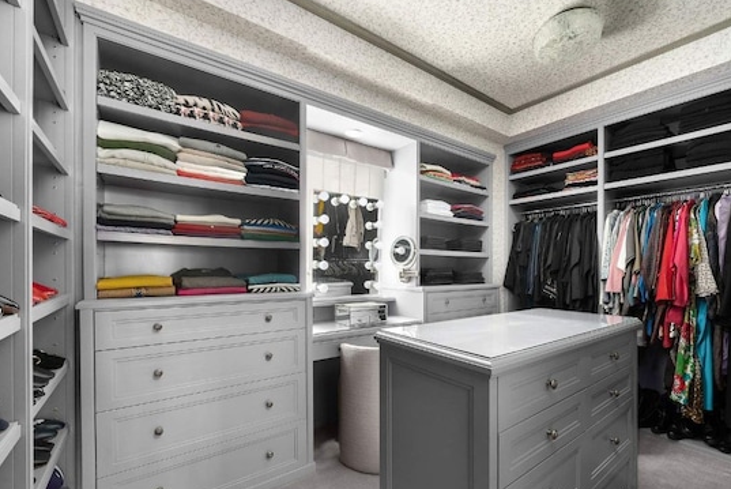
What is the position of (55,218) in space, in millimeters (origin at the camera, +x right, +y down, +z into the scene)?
(-1151, -91, 1427)

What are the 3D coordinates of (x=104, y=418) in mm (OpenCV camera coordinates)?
(-1105, 747, 1566)

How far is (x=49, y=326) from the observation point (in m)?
1.56

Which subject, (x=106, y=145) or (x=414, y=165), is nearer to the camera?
(x=106, y=145)

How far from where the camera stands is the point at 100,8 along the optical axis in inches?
67.7

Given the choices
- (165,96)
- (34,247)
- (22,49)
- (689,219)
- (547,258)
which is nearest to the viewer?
(22,49)

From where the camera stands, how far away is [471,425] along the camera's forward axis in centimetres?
100

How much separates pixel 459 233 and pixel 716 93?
2116mm

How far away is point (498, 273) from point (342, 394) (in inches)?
80.1

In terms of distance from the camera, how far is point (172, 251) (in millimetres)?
2158

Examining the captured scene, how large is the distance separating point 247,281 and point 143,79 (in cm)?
110

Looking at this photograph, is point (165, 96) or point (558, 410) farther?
point (165, 96)

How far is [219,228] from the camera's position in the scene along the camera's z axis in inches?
79.1

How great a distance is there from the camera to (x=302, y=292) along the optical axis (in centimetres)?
213

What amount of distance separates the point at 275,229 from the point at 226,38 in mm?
1065

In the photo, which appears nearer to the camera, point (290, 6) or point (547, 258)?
point (290, 6)

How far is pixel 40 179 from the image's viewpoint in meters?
1.61

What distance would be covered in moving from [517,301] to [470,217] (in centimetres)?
99

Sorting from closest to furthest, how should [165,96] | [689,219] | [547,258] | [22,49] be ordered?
1. [22,49]
2. [165,96]
3. [689,219]
4. [547,258]

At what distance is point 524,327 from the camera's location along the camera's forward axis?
55.5 inches

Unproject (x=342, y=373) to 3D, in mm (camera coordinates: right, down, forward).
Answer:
(-138, 818, 2222)

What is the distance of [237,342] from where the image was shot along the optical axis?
1879mm

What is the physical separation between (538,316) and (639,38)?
6.55 ft
